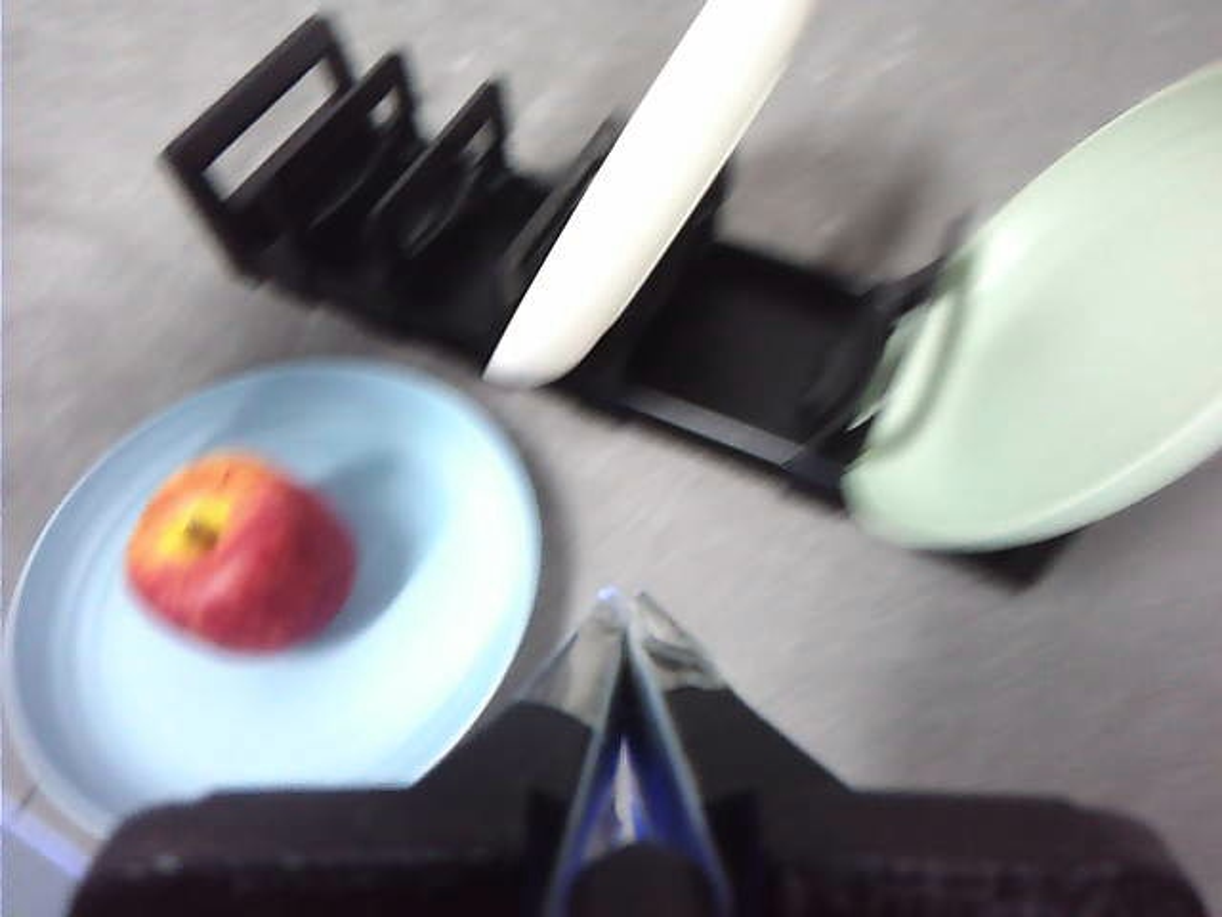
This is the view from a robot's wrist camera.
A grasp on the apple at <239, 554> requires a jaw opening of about 7.3 centimetres.
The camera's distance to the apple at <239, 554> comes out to 28.6 centimetres.
